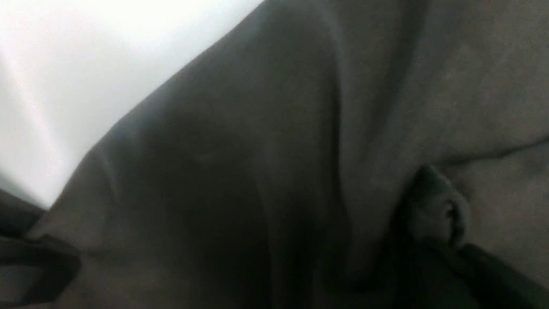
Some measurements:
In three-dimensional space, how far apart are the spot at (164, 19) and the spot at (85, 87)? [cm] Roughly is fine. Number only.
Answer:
4
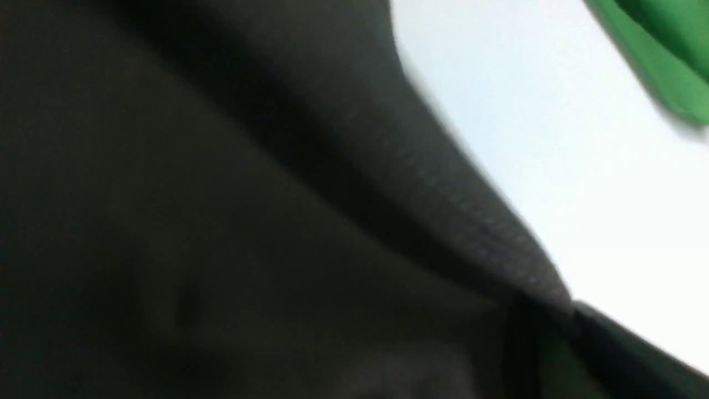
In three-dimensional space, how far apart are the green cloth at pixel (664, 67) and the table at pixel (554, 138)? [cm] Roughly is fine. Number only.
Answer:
8
